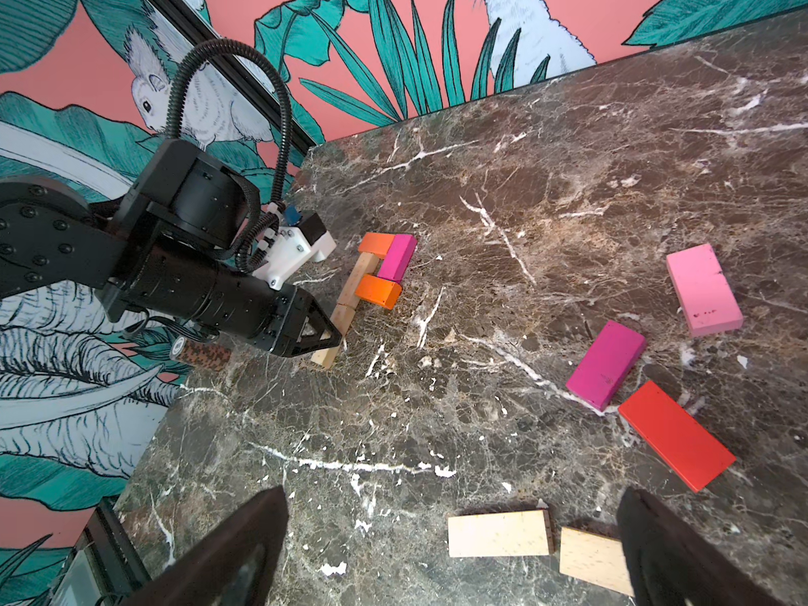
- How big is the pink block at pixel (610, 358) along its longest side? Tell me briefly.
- Around 6 centimetres, longest side.
